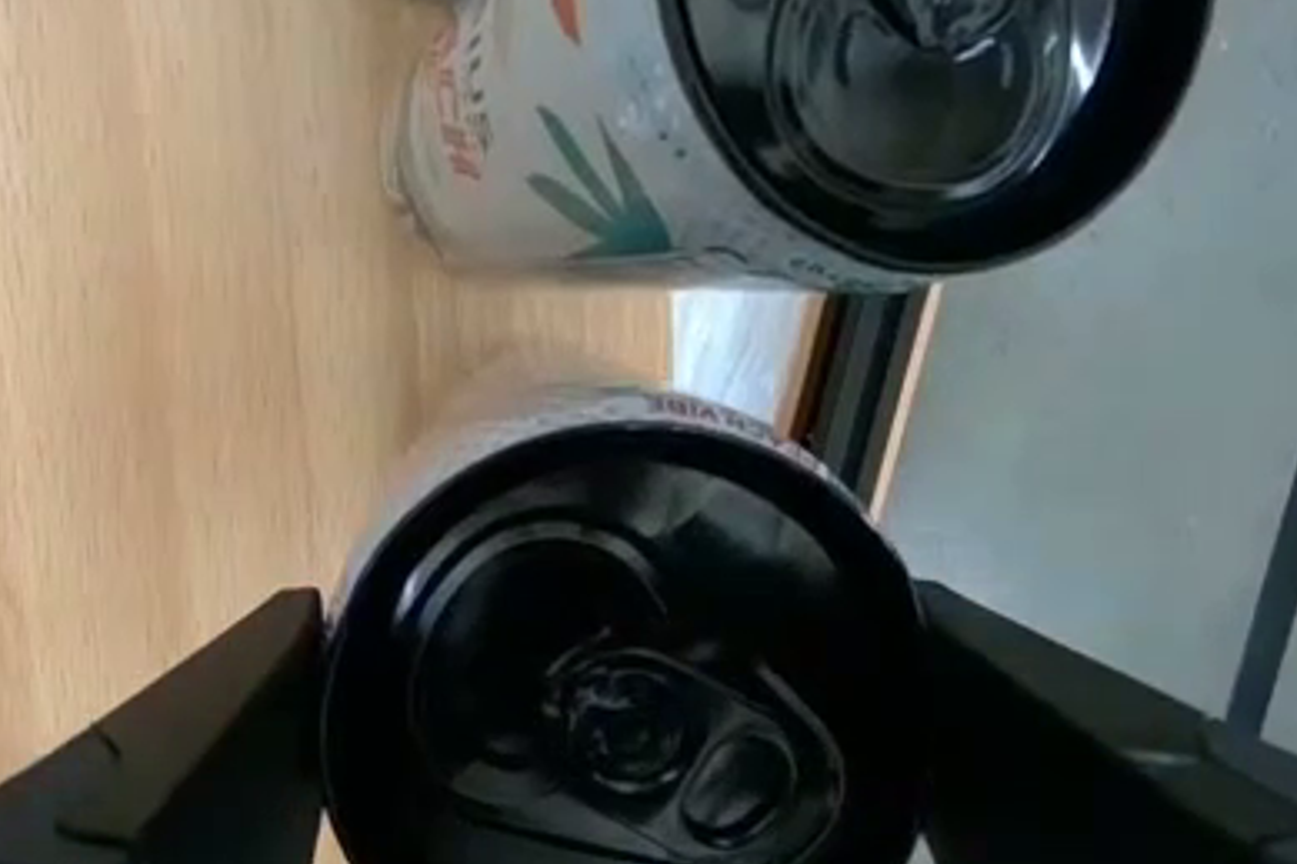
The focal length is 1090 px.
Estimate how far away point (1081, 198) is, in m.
0.099
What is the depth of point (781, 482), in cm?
9.3
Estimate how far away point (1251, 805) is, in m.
0.063
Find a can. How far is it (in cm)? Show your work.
Pixel: (628, 745)
Opposite edges: (329, 677), (921, 727)
Apparent size = √((921 - 329)² + (727 - 677)²) = 594 px
Real size ≈ 5.2 cm
Distance from the camera = focal length · real size / apparent size = 1090 · 5.2 / 594 = 9.5 cm
